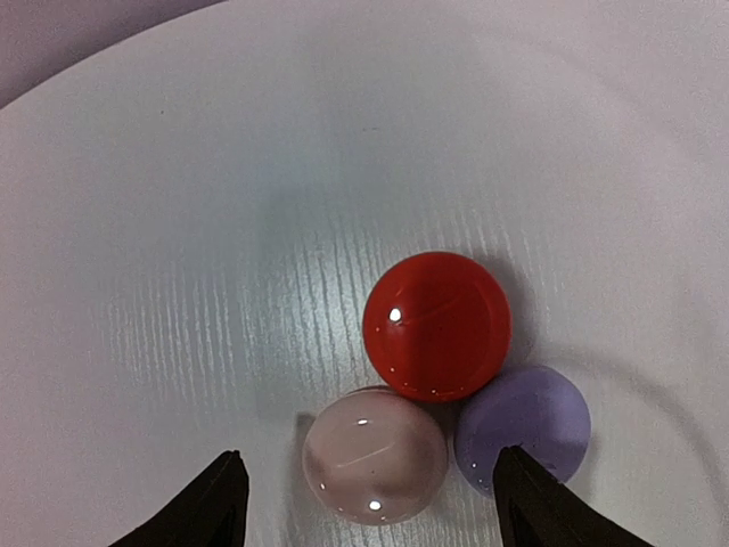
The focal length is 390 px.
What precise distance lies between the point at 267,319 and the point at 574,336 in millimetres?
117

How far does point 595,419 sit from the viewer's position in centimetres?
12.8

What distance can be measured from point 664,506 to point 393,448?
0.450ft

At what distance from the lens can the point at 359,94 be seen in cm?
15.1

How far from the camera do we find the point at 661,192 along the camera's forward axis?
13.5cm

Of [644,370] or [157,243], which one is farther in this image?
[157,243]

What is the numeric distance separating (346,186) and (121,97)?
0.138 meters

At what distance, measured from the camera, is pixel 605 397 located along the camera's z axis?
0.420 feet

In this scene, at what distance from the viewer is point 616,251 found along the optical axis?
0.134m

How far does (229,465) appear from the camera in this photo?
83 millimetres

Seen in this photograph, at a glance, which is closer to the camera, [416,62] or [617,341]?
[617,341]

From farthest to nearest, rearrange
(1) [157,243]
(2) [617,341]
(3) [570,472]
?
(1) [157,243]
(2) [617,341]
(3) [570,472]

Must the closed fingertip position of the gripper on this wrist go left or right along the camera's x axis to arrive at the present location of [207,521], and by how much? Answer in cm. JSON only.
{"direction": "left", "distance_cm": 3.5}

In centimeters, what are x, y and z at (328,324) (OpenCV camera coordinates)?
(-1.4, 1.9, 14.1)

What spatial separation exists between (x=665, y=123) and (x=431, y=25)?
0.401 feet

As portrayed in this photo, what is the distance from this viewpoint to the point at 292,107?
0.153 m

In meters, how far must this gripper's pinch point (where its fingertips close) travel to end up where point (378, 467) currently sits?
0.024

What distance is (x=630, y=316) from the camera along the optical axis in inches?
5.16

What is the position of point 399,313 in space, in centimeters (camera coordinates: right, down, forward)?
(1.0, 1.3, 12.1)

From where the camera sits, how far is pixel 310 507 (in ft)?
0.435

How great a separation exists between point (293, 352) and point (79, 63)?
0.224 meters

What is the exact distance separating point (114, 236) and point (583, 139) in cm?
21.3

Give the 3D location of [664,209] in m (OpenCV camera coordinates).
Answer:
(0.131, -0.028, 0.134)

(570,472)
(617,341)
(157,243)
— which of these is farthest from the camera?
(157,243)

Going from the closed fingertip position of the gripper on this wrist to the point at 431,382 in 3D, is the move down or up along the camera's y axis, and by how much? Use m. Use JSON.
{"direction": "up", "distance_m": 0.018}

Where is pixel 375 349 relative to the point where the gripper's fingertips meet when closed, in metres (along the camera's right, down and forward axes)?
(0.002, -0.028, 0.030)

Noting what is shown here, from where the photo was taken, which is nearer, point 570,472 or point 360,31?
point 570,472
